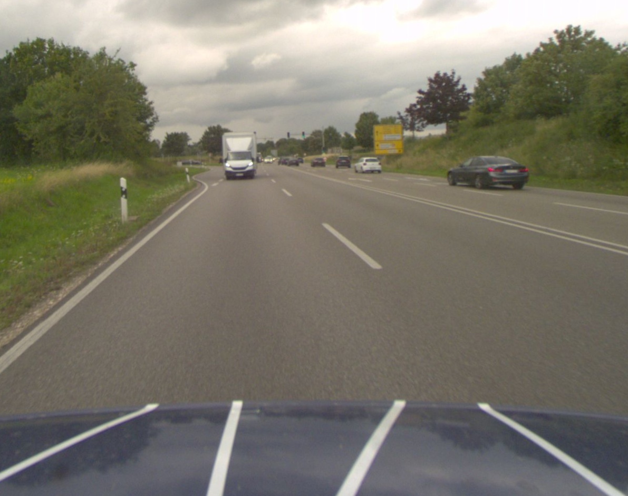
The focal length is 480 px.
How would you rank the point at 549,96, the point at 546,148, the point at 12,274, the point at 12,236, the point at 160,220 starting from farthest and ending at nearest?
the point at 549,96 → the point at 546,148 → the point at 160,220 → the point at 12,236 → the point at 12,274

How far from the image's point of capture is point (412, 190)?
71.5 ft

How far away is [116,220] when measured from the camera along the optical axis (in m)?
12.3

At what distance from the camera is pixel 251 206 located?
1514 centimetres

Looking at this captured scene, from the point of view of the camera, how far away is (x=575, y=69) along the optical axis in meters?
41.1

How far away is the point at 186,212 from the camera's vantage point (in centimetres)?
1373

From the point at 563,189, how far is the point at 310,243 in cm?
1739

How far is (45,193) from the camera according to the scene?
12.8 m

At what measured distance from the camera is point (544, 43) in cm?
4139

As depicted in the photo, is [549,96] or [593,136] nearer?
[593,136]

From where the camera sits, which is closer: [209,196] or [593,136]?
[209,196]

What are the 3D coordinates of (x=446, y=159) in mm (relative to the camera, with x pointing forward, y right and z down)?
(43887, 11231, -7970)

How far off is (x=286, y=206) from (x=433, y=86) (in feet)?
134

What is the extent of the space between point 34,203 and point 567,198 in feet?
56.4

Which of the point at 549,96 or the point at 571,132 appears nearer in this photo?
the point at 571,132

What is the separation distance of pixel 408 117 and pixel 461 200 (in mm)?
57893

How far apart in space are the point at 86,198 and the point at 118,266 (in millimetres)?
9728

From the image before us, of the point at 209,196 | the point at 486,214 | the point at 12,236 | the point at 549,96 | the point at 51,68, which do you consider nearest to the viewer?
the point at 12,236

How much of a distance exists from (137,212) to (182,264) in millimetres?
8127

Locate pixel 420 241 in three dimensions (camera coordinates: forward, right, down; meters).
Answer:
(9.35, 1.85, -0.18)

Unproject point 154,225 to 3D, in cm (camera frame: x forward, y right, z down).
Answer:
(1141, -397, -54)

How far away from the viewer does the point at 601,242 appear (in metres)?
9.73

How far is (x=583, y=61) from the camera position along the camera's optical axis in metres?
37.3
